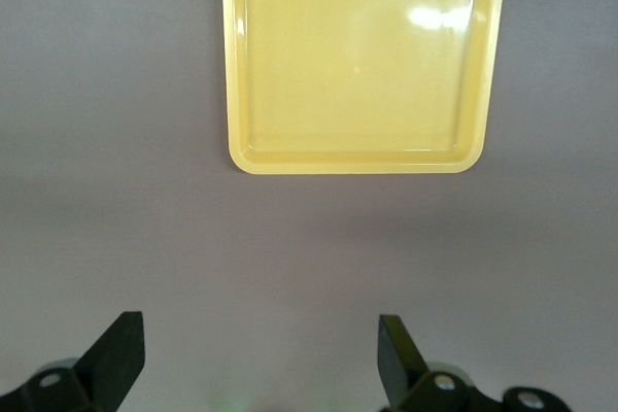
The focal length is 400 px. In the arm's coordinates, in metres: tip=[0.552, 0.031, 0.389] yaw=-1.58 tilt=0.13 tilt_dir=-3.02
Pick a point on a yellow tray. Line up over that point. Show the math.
Yellow tray: at (361, 54)
Where the gripper would land: (274, 149)
Gap right in the picture ≈ 0.113 m
Gap up in the picture ≈ 0.123 m
Picture right, in the arm's axes = (cos(yaw), sin(yaw)) = (cos(-1.58), sin(-1.58)) = (-0.009, -1.000)
Picture up, in the arm's axes = (-sin(yaw), cos(yaw)) = (1.000, -0.009)
Move = gap right × picture right + gap up × picture up = 0.113 × (-0.009, -1.000) + 0.123 × (1.000, -0.009) = (0.122, -0.114) m
Goal = tip + move = (0.552, 0.031) + (0.122, -0.114) = (0.674, -0.083) m
Distance to move = √(0.122² + (-0.114)²) = 0.167 m
Lined up already (within 0.02 m)? 0.167 ≥ 0.02, so no
